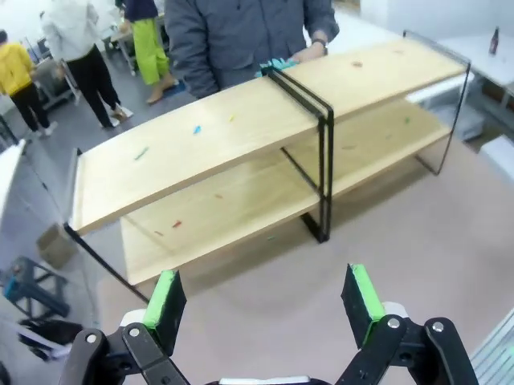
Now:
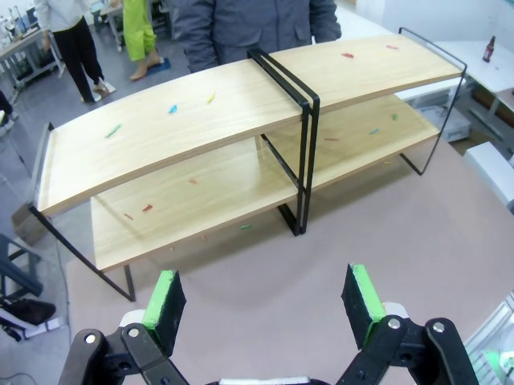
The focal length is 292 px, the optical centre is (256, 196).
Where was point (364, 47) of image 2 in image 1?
[371, 56]
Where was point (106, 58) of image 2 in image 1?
[120, 83]
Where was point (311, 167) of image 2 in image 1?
[330, 175]
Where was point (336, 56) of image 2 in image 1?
[346, 66]
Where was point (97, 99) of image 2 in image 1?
[116, 124]
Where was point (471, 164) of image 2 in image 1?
[487, 160]
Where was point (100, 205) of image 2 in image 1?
[131, 225]
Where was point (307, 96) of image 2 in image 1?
[321, 108]
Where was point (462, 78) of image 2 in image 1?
[467, 74]
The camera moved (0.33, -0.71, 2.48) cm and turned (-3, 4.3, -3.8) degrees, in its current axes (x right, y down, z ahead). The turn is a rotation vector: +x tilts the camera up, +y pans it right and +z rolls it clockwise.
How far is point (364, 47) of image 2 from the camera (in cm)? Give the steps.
In image 1: (371, 56)
Lens distortion: too large to triangulate
Depth ≈ 51.7 cm
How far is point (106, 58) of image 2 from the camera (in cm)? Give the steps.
In image 1: (120, 83)
Lens distortion: too large to triangulate
Depth ≈ 315.8 cm
